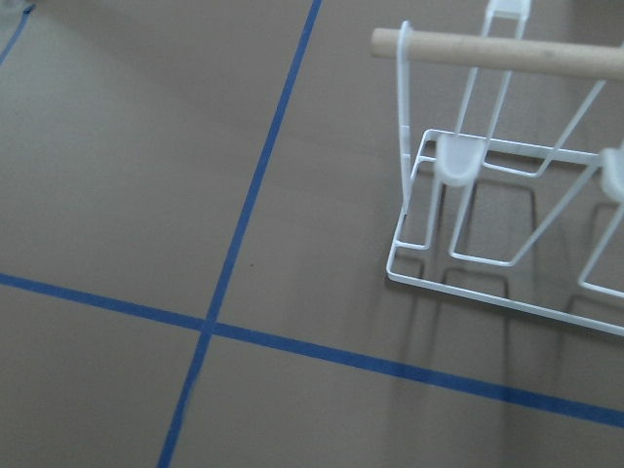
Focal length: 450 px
Kindly provide the distance between the spot at (513, 276) and the spot at (129, 141). Answer in inches. Around 15.1 inches
Checking: how far is the spot at (152, 393) from my camera right now in inches? Around 13.9 inches
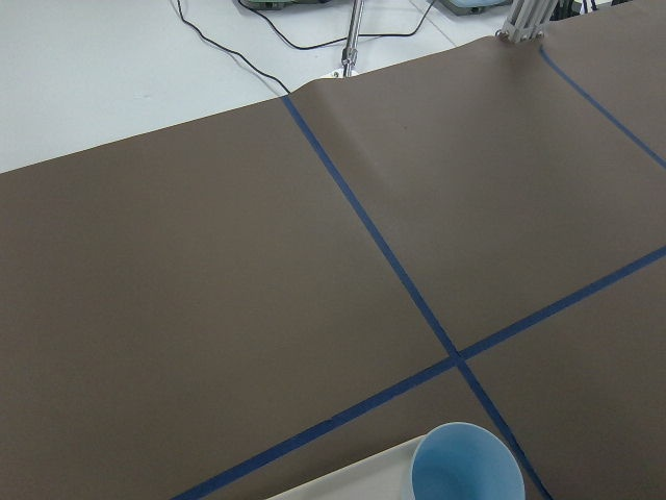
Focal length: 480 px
Kindly provide the distance between the spot at (26, 188) and the spot at (208, 70). Answer in inches. Around 15.5 inches
Checking: how far is the spot at (472, 366) from my camera right now in inches? Around 17.9 inches
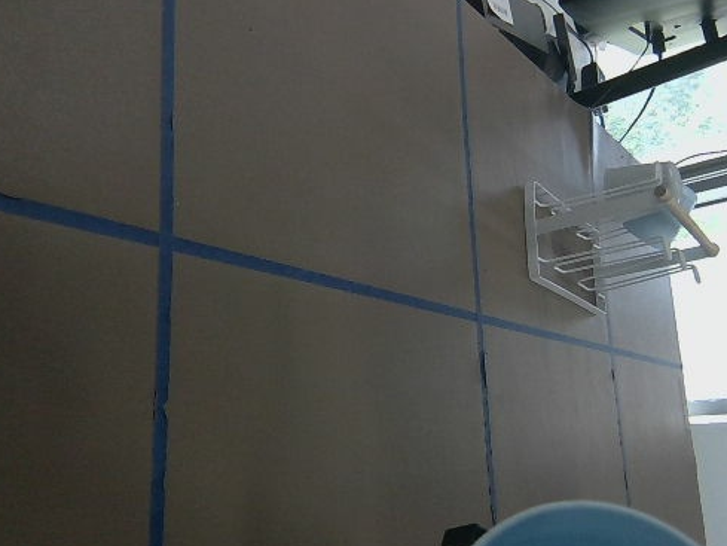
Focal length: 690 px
Kindly provide the distance between the spot at (116, 415) and the spot at (686, 508). Answer in inches. Around 44.8 inches
Checking: how far is the spot at (253, 387) from my camera right now in inches? Around 18.7 inches
